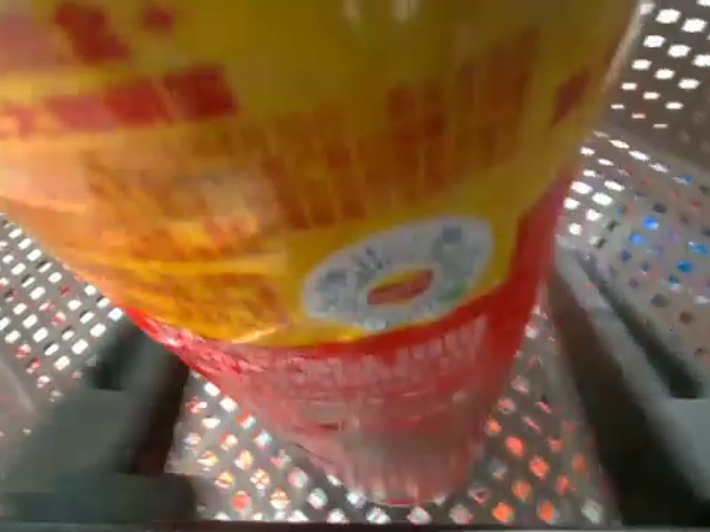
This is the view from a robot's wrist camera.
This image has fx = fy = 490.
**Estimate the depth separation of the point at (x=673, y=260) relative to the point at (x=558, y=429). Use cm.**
3.5

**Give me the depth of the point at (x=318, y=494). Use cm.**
20.0

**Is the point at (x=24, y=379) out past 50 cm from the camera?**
No

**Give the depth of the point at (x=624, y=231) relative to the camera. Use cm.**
24.2

